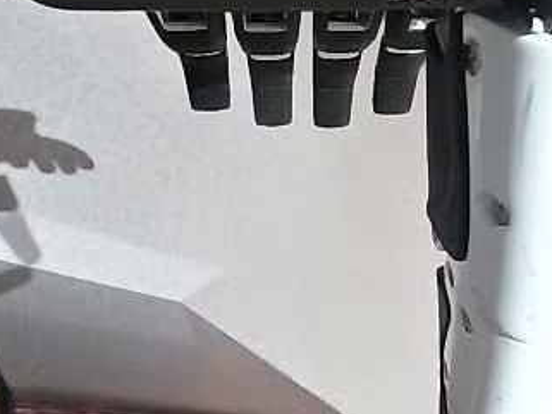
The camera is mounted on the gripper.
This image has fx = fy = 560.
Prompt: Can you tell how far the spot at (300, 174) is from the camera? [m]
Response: 0.862 m

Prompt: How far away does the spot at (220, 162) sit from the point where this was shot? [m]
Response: 0.776 m

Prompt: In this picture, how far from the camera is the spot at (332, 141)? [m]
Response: 0.907 m

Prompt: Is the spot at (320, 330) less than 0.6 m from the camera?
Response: no

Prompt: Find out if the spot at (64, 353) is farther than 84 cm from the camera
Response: no

